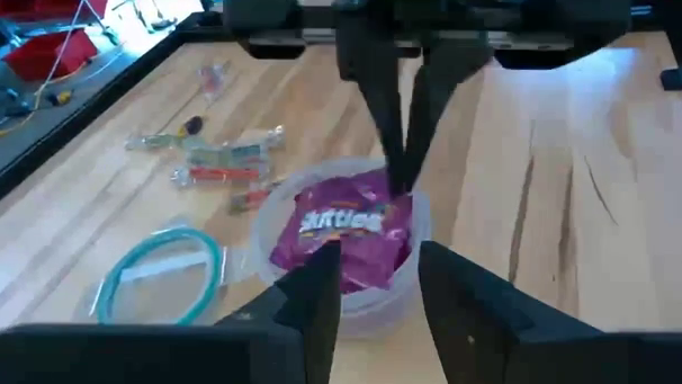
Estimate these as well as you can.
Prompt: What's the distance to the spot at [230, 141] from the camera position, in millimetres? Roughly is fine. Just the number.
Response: 449

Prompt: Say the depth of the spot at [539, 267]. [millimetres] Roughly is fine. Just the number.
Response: 267

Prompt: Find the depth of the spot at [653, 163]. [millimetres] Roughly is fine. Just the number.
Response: 308

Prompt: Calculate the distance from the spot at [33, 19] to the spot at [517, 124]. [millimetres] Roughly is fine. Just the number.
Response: 3058

